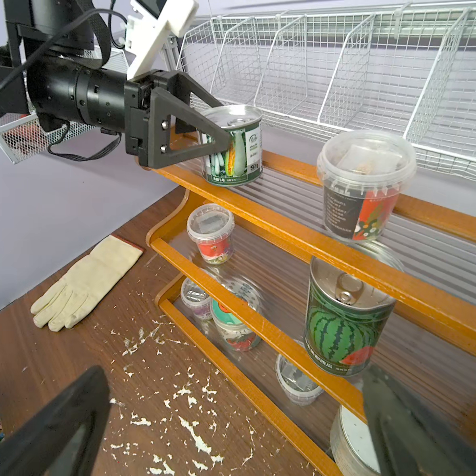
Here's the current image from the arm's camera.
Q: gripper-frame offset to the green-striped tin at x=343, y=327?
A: 9.3 centimeters to the right / 8.1 centimeters down / 10.7 centimeters forward
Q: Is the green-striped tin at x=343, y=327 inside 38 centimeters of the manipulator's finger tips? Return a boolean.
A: true
